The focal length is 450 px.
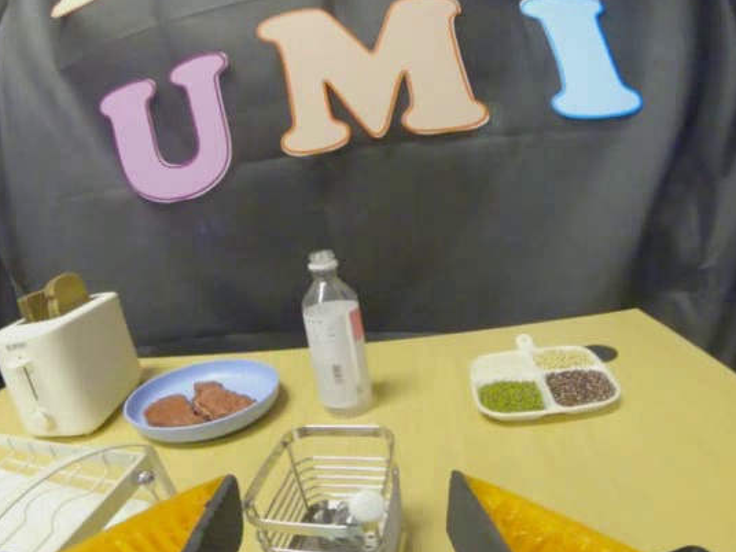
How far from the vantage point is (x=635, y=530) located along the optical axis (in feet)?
0.767

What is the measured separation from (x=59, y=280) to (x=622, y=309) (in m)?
0.936

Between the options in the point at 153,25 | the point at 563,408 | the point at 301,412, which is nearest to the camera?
the point at 563,408

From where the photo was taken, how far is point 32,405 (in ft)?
1.467

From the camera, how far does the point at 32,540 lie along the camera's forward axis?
257 millimetres

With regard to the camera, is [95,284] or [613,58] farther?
[95,284]

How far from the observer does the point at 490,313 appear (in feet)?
2.561

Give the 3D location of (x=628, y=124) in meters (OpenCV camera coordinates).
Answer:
(0.472, -0.325, 0.678)

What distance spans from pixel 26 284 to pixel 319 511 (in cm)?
105.6

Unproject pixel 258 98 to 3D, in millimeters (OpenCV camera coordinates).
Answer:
(-199, -384, 764)

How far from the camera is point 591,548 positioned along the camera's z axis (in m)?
0.082

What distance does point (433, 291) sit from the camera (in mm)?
792

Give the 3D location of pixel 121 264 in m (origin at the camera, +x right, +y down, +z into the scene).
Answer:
(-0.525, -0.037, 0.862)

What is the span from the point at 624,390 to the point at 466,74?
0.630 metres

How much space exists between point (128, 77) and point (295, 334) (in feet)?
2.402

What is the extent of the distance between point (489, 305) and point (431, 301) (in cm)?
10.4

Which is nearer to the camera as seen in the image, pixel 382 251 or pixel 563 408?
pixel 563 408

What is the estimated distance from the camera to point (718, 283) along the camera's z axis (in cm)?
67.3

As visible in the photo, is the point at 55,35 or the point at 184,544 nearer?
the point at 184,544

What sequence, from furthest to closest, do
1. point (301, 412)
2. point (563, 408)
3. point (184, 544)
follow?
point (301, 412)
point (563, 408)
point (184, 544)

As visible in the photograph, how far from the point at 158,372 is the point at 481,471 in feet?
1.833

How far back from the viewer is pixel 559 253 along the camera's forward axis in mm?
738

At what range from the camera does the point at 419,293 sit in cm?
79.6
